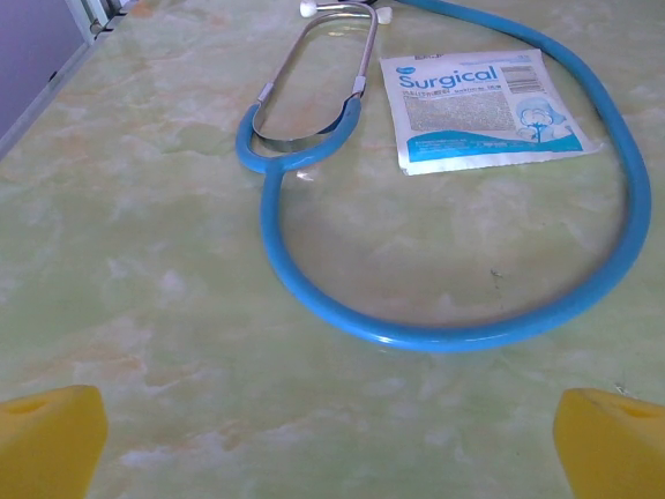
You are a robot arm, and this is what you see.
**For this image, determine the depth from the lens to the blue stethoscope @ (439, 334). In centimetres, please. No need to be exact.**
About 17 cm from the camera.

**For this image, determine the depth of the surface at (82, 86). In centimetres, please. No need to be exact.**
About 30 cm from the camera.

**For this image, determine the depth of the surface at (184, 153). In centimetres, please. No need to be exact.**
About 25 cm from the camera.

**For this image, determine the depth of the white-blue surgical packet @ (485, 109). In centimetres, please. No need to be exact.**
About 25 cm from the camera.

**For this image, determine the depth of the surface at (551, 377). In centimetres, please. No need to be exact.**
About 16 cm from the camera.

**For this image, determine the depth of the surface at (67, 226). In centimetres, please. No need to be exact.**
About 22 cm from the camera.

